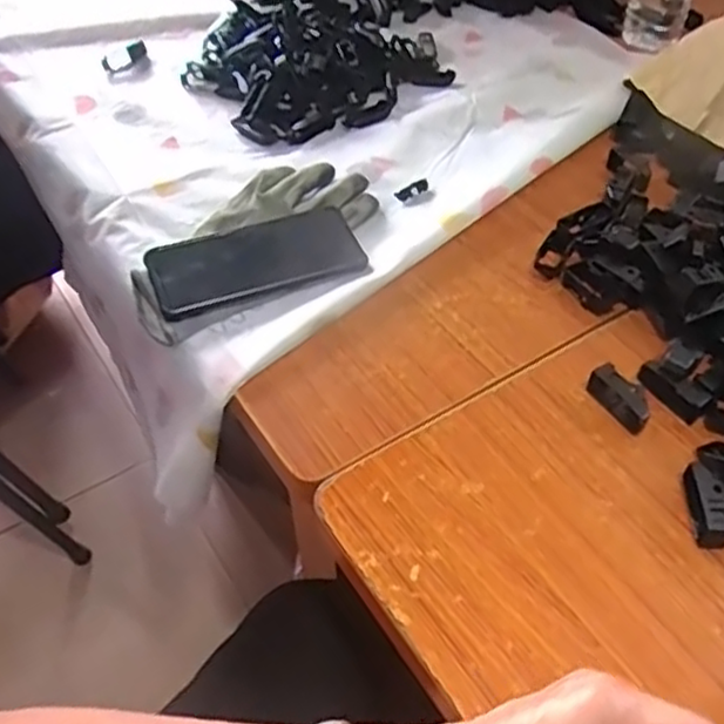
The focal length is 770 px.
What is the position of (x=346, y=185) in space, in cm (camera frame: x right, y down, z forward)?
(-1.2, -15.1, 66.2)

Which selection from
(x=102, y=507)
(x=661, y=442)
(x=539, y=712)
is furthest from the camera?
(x=102, y=507)

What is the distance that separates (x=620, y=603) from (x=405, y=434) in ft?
0.552

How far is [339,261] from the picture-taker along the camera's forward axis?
0.608 meters

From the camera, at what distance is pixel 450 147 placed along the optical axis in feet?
2.367

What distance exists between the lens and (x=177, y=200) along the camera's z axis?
669 mm

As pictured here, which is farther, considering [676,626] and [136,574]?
[136,574]

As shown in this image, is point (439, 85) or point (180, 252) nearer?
point (180, 252)

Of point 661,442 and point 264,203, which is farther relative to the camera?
point 264,203

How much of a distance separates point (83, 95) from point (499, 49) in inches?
17.36

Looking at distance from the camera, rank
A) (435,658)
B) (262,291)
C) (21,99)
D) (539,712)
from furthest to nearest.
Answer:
(21,99)
(262,291)
(435,658)
(539,712)

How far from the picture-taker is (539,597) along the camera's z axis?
1.439 ft

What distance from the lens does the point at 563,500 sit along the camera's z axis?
478 millimetres

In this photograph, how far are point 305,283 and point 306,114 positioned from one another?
22.8cm

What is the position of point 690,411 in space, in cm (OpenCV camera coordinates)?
(22.6, 3.4, 51.7)

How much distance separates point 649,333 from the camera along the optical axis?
0.570 m

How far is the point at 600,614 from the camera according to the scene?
432mm

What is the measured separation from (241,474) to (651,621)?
0.756 metres

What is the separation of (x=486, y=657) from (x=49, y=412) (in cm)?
101.9

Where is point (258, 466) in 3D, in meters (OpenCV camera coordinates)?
(-0.144, 0.147, 1.107)

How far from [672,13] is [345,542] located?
0.689m

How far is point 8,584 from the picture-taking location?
3.631 feet

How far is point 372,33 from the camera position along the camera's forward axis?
0.855 metres
